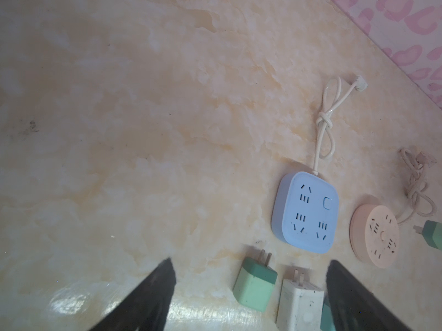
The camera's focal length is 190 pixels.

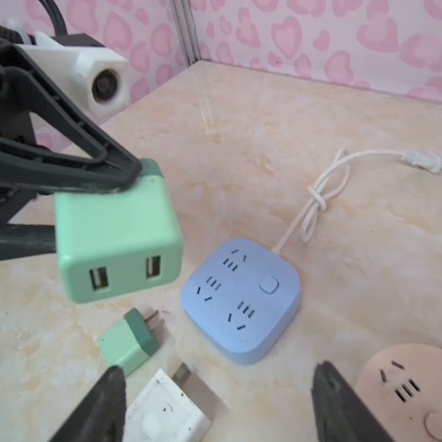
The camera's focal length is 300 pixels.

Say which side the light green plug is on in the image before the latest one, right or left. right
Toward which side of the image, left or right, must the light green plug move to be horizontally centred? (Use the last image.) right
